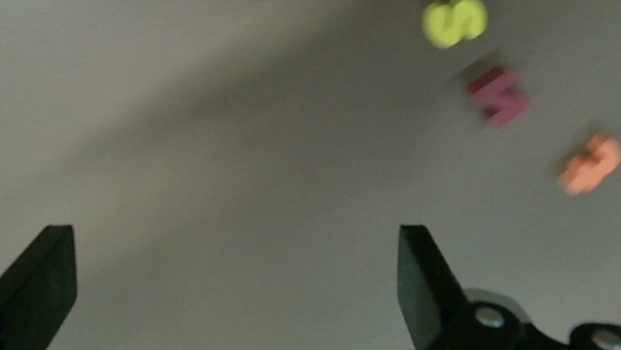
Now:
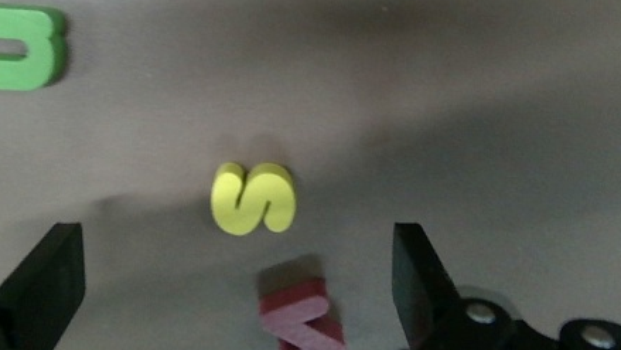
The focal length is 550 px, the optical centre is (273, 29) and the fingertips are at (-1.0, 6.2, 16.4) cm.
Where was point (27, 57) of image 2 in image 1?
out of view
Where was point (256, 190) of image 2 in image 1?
[459, 13]
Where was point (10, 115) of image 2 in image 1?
[292, 8]
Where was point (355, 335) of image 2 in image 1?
[531, 96]
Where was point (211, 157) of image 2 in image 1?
[420, 2]
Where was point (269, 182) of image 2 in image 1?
[467, 4]
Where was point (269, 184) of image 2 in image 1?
[468, 6]
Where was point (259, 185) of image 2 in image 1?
[460, 9]
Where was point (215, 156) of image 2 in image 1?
[423, 0]
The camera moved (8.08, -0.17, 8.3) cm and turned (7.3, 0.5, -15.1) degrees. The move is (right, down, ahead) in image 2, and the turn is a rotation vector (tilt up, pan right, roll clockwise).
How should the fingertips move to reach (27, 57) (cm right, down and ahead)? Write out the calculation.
Same point in image 1: out of view, so can't triangulate
Depth ≈ 15.0 cm
Right of the camera = (x − centre x) × depth / focal length = (27 − 273) × 15.0 / 550 = -6.7 cm
Down from the camera = (y − centre y) × depth / focal length = (57 − 29) × 15.0 / 550 = 0.8 cm
Offset = (right, down, depth) − fingertips = (-6.7, 0.8, 15.0) − (-1.0, 6.2, 16.4) = (-5.7, -5.4, -1.4) cm
Would closing now pinch that exact spot? no
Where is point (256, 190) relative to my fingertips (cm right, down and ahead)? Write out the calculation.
Same point in image 1: (459, 13)
Lens distortion: small
Without the rotation = (459, 13) rotated by (-7.3, -0.5, 15.1) degrees = (444, 131)
Disparity in x = 444 − 256 = 188 px
Pixels from centre = 444 − 273 = 171 px
Depth = (focal length × move right − pixels from centre × move ahead) / disparity = (550 × 8.08 − 171 × 8.3) / 188 = (4444 − 1419.3) / 188 = 3024.7 / 188 = 16.1 cm
Right of the camera = (x − centre x) × depth / focal length = (256 − 273) × 16.1 / 550 = -0.5 cm
Down from the camera = (y − centre y) × depth / focal length = (190 − 29) × 16.1 / 550 = 4.7 cm
Offset = (right, down, depth) − fingertips = (-0.5, 4.7, 16.1) − (-1.0, 6.2, 16.4) = (0.5, -1.5, -0.3) cm
Would closing now pinch that exact spot? maybe
